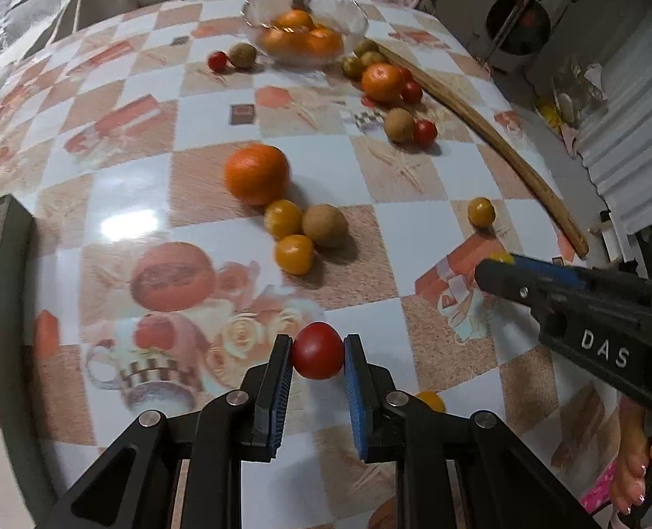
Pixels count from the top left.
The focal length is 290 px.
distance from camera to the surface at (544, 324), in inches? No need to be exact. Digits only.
3

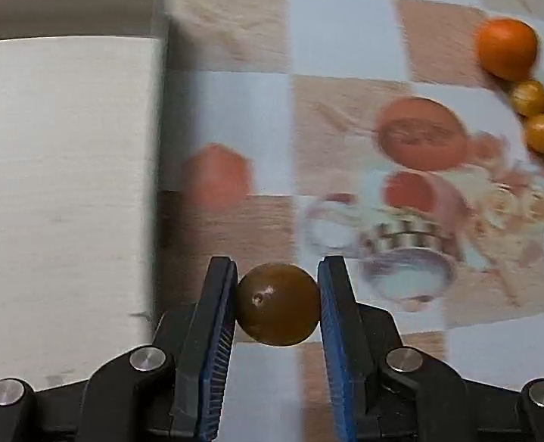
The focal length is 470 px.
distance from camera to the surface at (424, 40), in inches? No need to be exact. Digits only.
10

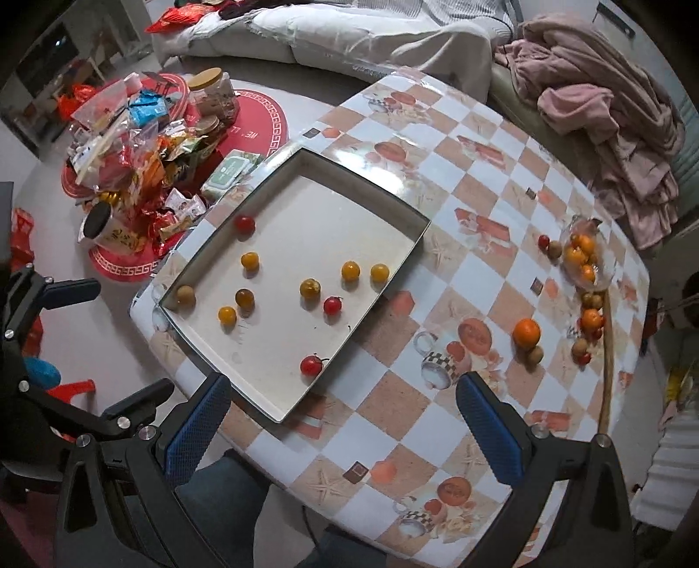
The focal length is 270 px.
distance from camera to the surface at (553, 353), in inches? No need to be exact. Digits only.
12

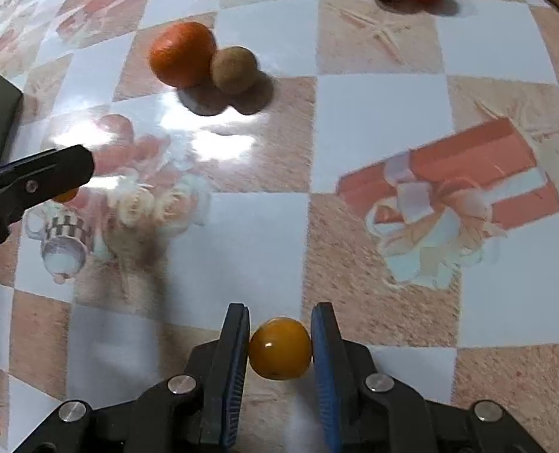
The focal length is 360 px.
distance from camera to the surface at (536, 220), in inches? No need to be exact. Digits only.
5

